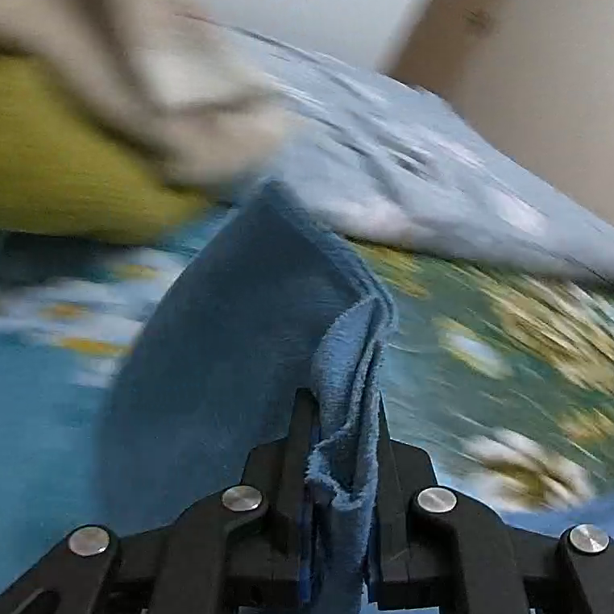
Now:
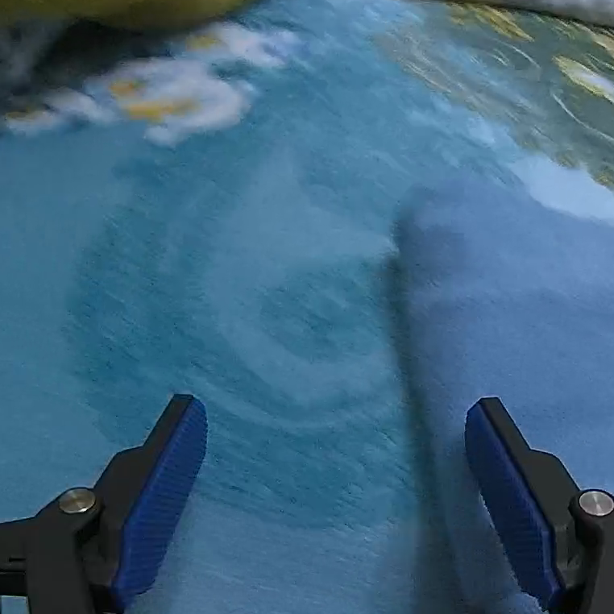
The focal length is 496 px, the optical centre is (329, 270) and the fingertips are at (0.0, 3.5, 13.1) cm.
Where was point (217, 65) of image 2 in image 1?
[146, 305]
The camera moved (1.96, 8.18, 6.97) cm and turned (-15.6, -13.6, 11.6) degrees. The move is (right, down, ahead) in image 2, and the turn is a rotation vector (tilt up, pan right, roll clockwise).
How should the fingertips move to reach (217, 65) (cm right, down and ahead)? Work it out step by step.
Same point in image 1: (146, 305)
Lens distortion: too large to triangulate
Depth by eye ≈ 30.8 cm
Right of the camera ≈ -7.5 cm
Down from the camera ≈ -13.8 cm
From the fingertips = (right, down, depth) - fingertips = (-7.5, -13.8, 30.8) - (0.0, 3.5, 13.1) = (-7.5, -17.3, 17.7) cm
Between the fingers? no
